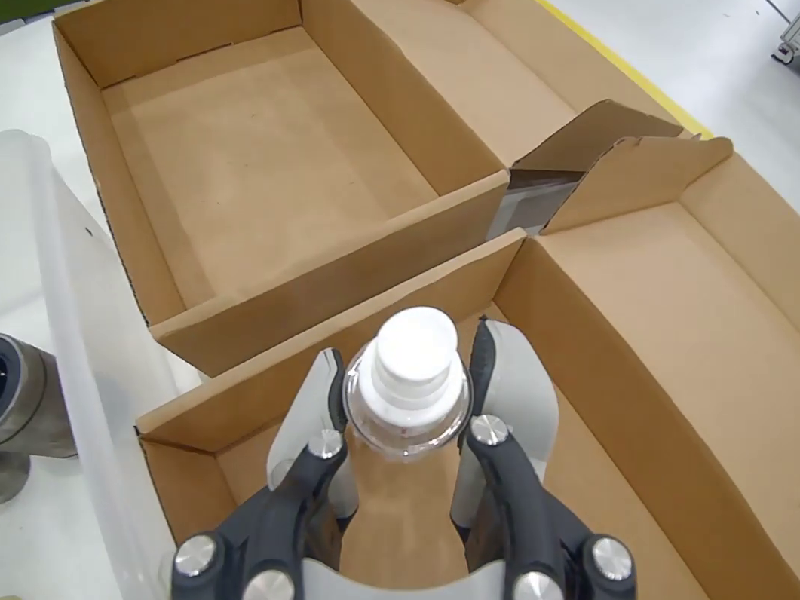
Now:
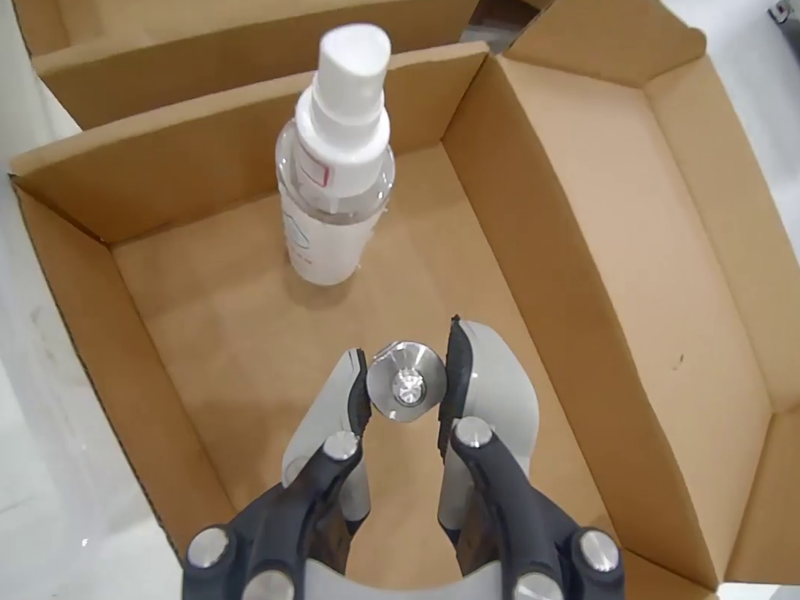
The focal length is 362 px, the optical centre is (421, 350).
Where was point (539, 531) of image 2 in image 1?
on the gripper
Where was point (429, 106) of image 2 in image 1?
[479, 283]
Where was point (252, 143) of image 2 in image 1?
hidden
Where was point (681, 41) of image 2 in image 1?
[709, 153]
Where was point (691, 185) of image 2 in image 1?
[756, 276]
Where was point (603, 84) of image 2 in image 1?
[638, 214]
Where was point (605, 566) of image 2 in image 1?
on the gripper
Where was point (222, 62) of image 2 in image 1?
[302, 293]
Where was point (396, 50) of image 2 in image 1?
[442, 241]
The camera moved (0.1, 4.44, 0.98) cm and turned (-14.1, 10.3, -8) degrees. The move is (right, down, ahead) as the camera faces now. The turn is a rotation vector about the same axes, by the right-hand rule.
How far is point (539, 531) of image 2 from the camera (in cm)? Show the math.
Same point in image 1: it moves with the camera, so can't triangulate
Depth ≈ 6.8 cm
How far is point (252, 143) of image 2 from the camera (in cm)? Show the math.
Same point in image 1: hidden, so can't triangulate
Depth ≈ 16.0 cm
